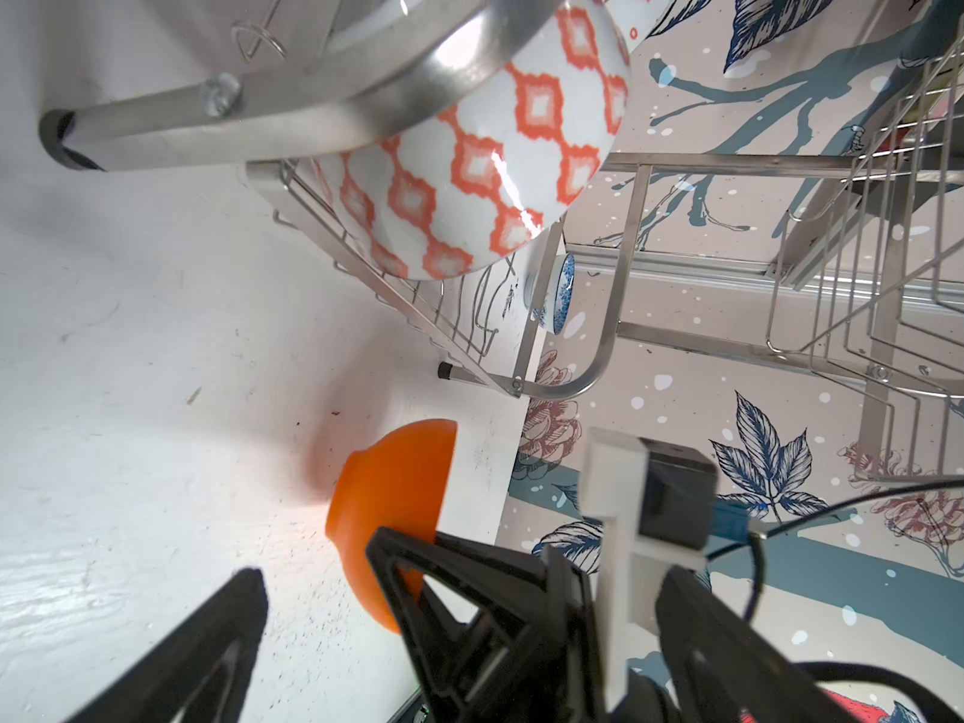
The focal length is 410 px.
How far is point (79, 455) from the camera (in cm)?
14.4
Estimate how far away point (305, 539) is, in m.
0.266
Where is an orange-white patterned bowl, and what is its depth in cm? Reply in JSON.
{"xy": [478, 169], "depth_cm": 10.8}
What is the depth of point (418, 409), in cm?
37.8
